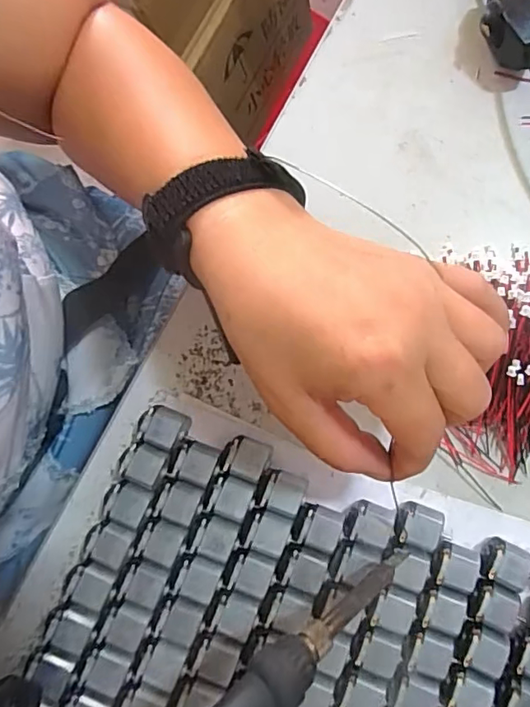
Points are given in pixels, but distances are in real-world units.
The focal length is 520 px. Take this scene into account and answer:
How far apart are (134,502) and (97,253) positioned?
0.231 meters

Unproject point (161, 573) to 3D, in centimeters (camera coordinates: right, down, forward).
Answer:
(-4.2, 10.2, 28.9)

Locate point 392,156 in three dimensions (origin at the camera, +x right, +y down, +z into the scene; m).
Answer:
(0.081, -0.123, 0.293)

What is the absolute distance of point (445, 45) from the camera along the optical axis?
0.936 ft

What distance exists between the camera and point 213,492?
283mm

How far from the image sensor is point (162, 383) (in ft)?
1.022

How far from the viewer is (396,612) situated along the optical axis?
263 millimetres

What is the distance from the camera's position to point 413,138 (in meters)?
0.290

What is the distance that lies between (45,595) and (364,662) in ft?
0.539

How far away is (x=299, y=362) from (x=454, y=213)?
0.162m

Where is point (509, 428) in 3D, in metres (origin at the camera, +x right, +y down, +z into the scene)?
(0.134, 0.038, 0.263)

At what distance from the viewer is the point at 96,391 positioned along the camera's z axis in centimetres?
41.9

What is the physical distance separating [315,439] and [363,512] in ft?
0.271

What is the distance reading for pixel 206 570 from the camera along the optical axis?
0.932 feet

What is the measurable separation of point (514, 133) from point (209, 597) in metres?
0.304

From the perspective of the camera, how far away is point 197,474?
0.945 feet

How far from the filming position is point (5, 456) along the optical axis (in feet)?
0.818

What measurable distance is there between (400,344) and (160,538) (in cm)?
17.4
